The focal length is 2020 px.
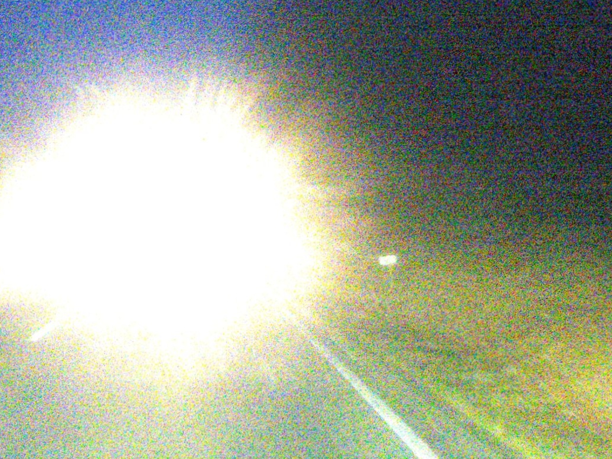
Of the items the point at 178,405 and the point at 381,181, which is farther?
the point at 381,181

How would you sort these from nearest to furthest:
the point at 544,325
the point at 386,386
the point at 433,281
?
the point at 386,386 → the point at 544,325 → the point at 433,281

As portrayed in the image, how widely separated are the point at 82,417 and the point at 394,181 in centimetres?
4860

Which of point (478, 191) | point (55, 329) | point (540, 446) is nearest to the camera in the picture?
point (540, 446)

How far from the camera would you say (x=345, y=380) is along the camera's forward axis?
18083 millimetres

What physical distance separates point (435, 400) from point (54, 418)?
10.4 ft

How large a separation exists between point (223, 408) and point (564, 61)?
21.3 m

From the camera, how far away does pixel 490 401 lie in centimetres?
1531

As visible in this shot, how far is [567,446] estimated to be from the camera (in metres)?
12.6

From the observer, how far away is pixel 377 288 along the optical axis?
37.0 m

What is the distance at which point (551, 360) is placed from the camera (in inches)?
734

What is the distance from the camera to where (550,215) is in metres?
36.1

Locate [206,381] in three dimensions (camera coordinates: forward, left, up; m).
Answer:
(18.56, 0.92, -1.39)

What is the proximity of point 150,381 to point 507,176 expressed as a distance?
23088mm

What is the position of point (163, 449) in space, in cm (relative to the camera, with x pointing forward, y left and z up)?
(1308, 92, -142)

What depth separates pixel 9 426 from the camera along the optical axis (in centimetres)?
1442

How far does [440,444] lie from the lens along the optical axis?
1371 centimetres

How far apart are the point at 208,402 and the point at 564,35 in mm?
21527

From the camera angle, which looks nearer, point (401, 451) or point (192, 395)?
point (401, 451)

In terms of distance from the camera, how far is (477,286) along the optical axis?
1158 inches

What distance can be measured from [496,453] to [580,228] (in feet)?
71.9

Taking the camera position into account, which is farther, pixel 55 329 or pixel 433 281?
pixel 433 281

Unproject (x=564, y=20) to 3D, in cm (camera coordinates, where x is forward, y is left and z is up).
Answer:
(3555, -450, 362)
